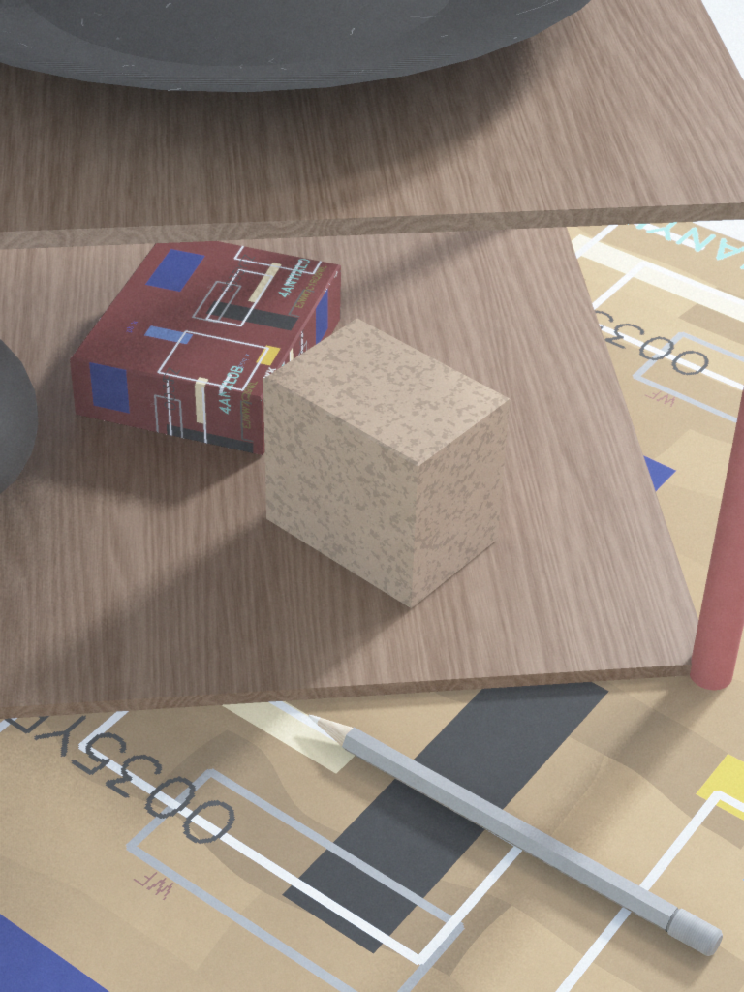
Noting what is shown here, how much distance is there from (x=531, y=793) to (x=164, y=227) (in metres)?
0.206

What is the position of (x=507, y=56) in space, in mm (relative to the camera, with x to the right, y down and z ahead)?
(39, -126, 527)

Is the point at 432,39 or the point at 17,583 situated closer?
the point at 432,39

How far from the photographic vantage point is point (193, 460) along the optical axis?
0.654 metres

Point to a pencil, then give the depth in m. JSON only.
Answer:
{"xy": [528, 838], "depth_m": 0.526}

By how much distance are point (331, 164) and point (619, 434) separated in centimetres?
22.4

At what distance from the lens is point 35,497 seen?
0.637m

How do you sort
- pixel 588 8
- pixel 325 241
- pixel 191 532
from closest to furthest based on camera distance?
pixel 588 8
pixel 191 532
pixel 325 241

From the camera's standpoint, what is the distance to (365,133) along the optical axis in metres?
0.493

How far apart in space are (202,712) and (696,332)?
273mm

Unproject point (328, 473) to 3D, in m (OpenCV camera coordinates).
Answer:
(-0.014, -0.007, 0.592)

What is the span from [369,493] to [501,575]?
0.060 meters

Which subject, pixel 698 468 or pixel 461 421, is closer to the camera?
pixel 461 421

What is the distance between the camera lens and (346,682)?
574mm

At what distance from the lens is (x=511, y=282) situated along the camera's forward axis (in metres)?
0.742

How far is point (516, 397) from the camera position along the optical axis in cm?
68.5

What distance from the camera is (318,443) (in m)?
0.587

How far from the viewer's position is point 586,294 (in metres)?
0.737
